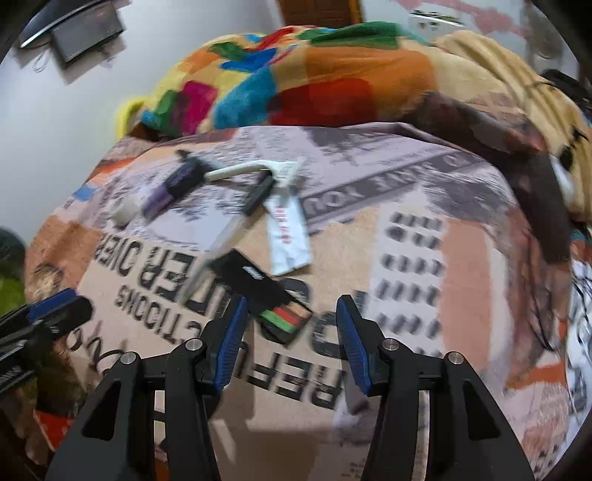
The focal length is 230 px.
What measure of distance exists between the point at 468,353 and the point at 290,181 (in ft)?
0.556

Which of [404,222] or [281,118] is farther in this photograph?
[281,118]

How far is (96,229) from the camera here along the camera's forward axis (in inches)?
10.23

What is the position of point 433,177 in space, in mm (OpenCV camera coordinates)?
(121, -56, 158)

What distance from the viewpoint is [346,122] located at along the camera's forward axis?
27.6cm

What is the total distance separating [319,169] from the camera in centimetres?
19.0

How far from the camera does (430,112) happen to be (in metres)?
0.201

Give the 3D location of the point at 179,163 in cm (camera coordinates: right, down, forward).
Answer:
(-15.0, -11.1, 27.2)

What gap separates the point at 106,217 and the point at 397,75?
465 mm

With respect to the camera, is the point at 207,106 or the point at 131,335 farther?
the point at 207,106

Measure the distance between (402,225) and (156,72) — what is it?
156.3 cm

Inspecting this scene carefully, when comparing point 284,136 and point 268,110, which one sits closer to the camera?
point 284,136

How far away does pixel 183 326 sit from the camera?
0.142m

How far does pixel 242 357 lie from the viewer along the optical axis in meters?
0.123

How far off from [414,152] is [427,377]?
0.619 feet

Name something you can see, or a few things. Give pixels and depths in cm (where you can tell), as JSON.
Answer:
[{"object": "dark screen", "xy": [87, 33]}, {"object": "wrapper", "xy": [288, 237], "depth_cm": 15.5}]

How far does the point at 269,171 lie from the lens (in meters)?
0.172

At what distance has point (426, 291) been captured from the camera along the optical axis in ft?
0.381
